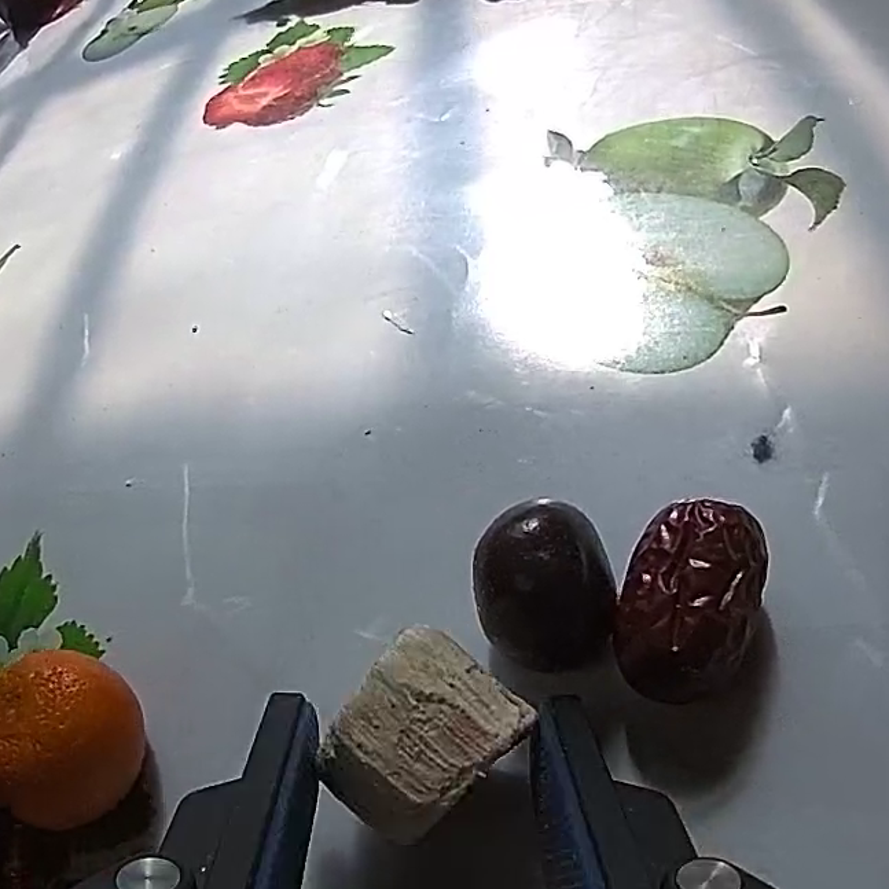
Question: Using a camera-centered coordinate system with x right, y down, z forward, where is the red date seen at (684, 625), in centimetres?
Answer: (3.8, 1.8, 11.3)

